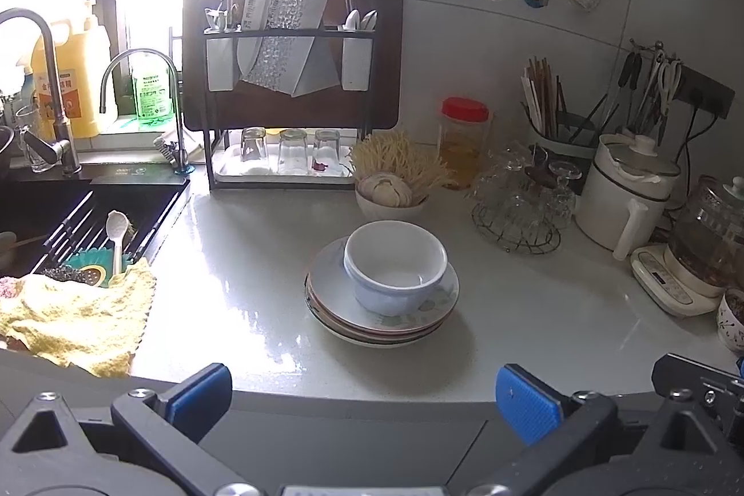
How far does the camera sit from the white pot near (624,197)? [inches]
I'd estimate 26.0 in.
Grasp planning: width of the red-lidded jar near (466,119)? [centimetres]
Maybe 8.8 cm.
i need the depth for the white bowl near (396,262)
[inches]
It's about 22.3 in away.
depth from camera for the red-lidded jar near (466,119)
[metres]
0.768 m.
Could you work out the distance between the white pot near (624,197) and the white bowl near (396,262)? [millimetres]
approx 448 mm
